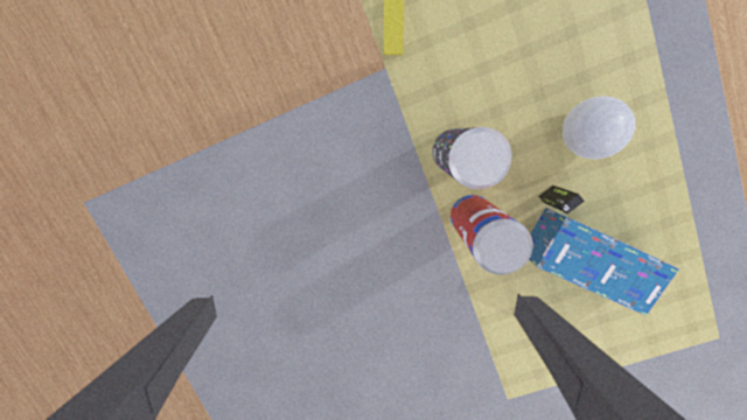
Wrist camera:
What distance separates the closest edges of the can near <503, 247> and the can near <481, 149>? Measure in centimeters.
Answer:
Approx. 3 cm.
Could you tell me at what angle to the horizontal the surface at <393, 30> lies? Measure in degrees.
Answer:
Approx. 0°.
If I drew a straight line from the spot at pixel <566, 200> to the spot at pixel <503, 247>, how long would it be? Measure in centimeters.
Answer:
Approx. 12 cm.
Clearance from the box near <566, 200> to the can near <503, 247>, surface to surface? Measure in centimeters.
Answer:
Approx. 6 cm.
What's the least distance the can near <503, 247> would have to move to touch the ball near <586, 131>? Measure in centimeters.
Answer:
Approx. 10 cm.
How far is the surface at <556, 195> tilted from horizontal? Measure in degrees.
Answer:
Approx. 90°.
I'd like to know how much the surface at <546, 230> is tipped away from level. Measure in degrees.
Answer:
Approx. 90°.
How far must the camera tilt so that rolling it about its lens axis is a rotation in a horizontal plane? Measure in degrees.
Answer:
Approx. 13°.
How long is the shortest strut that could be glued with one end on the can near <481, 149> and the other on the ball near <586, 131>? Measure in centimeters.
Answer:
Approx. 9 cm.
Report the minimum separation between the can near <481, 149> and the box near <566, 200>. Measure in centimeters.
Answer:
Approx. 9 cm.
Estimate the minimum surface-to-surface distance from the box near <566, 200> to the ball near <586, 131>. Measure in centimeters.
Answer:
Approx. 4 cm.
